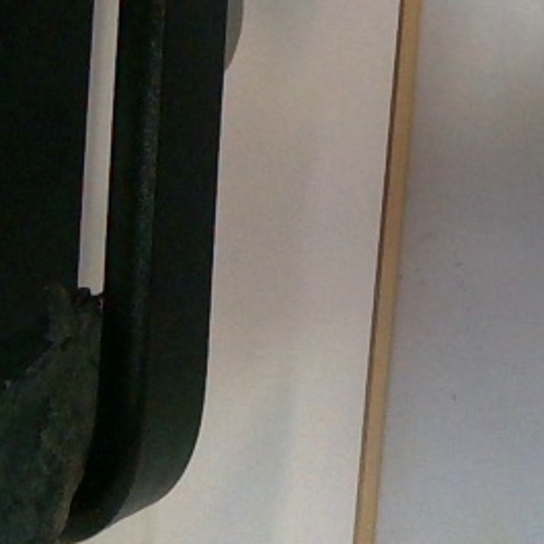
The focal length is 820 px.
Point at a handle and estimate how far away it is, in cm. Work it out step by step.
Pixel: (179, 76)
Endpoints: (117, 101), (219, 111)
Size in the image = sqrt((219 - 117)^2 + (111 - 101)^2) = 102 px
True size ≈ 1.2 cm
Distance from the camera = focal length * true size / size in the image = 820 * 1.2 / 102 = 9.6 cm
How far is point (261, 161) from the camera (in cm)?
17.4
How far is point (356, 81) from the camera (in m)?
0.21
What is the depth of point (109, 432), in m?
0.09
